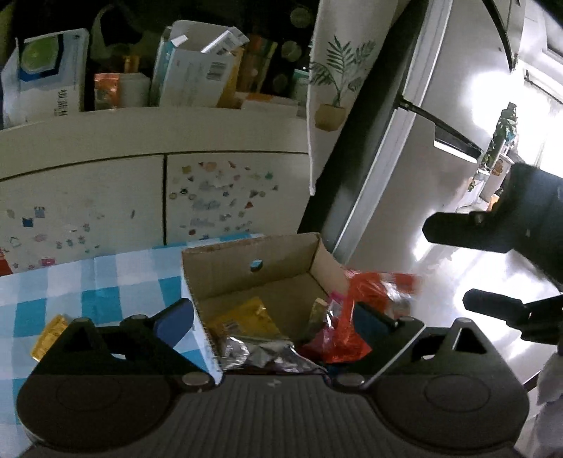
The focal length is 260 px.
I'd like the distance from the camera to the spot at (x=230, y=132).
0.313 m.
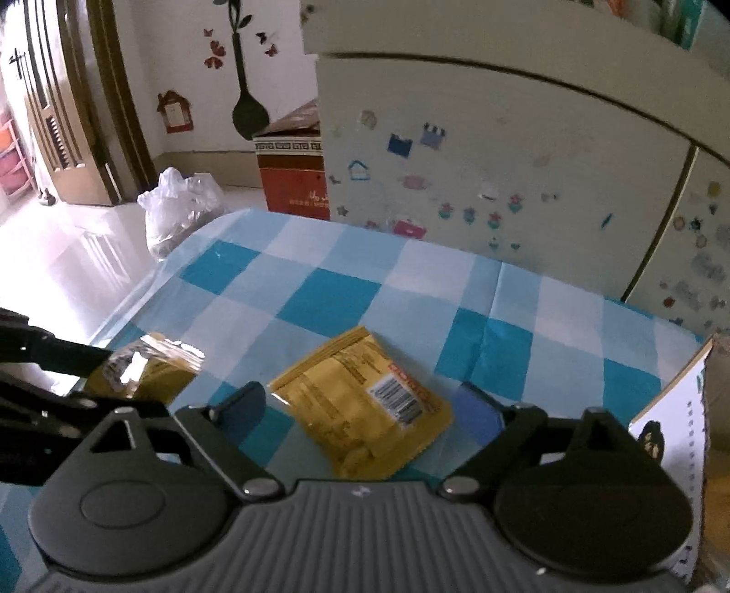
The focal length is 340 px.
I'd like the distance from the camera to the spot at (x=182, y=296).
0.241 m.
